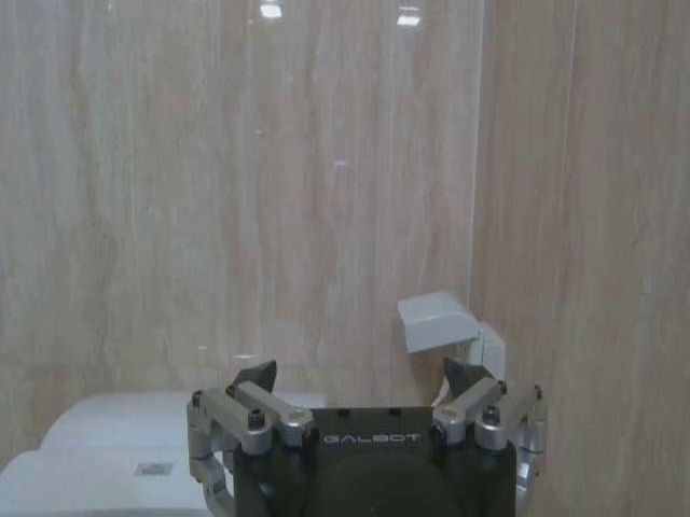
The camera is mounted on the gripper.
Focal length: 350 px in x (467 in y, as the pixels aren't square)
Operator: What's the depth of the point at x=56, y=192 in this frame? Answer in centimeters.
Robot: The point at x=56, y=192 sits about 60.3 centimeters away.
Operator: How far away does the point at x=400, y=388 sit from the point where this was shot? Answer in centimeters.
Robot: The camera is 66.3 centimeters from the point at x=400, y=388.
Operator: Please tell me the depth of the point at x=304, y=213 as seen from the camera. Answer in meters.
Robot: 0.621 meters from the camera.
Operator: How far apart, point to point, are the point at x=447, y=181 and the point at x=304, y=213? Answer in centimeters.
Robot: 26.0 centimeters or so.
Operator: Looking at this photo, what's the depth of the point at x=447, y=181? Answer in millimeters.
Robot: Maybe 621 millimeters.
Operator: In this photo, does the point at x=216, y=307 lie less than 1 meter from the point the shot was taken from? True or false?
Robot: True.
